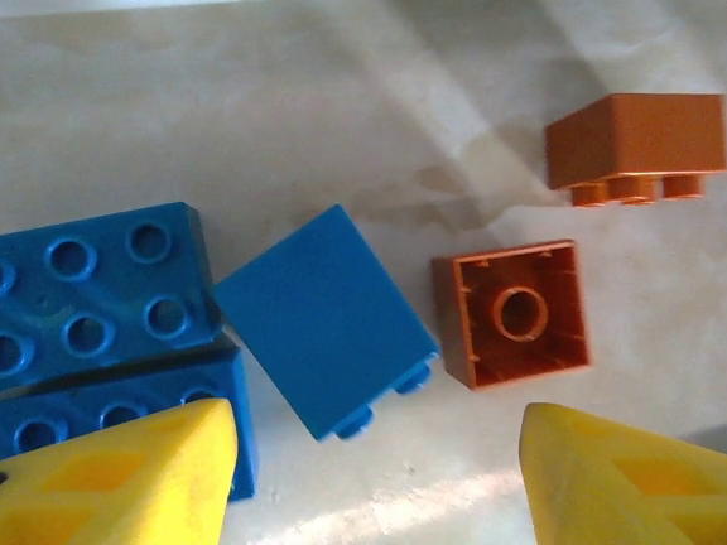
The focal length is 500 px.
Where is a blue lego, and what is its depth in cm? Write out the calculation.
Location: (316, 308)
Edge pixels: (274, 248), (377, 397)
Size in pixels = sqrt((377 - 274)**2 + (397 - 248)**2) = 181 px
Actual size ~ 3.7 cm
Depth = focal length * actual size / size in pixels = 500 * 3.7 / 181 = 10.2 cm
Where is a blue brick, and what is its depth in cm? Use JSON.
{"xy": [49, 415], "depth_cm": 10.0}
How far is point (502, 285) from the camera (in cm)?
12.1
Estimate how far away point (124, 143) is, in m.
0.125
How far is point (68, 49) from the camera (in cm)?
12.3
